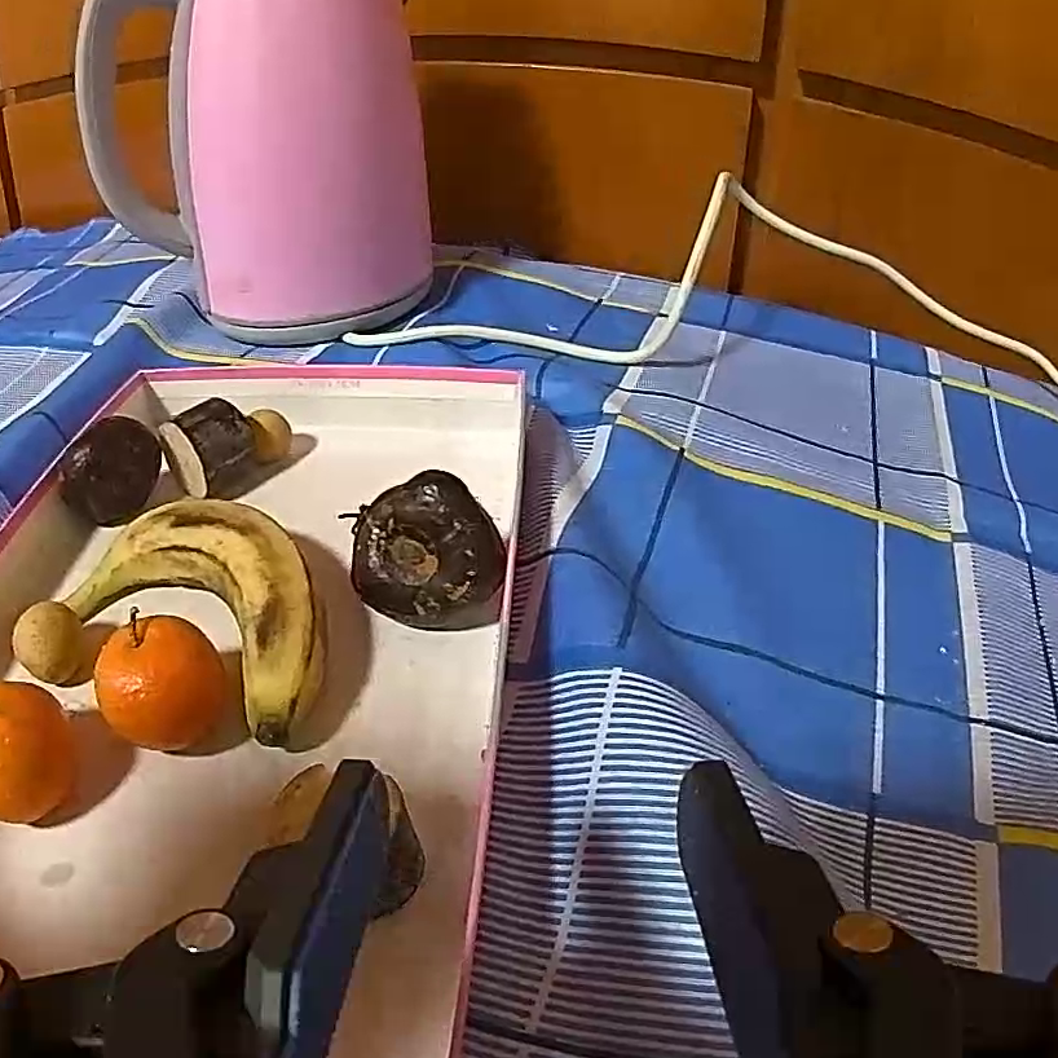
To crop the orange at <5, 740> out of the photo while keeping the dark wrinkled fruit at <430, 554>, which edge should you trim from: bottom or top? -> bottom
Treating the image as a 2D array with row 0 at the bottom, is the dark wrinkled fruit at <430, 554> in a higher-numbered row than the orange at <5, 740>? -> yes
Which side edge of the image, right or left, would the orange at <5, 740> reach if pushed sideways along the longest route out? -> right
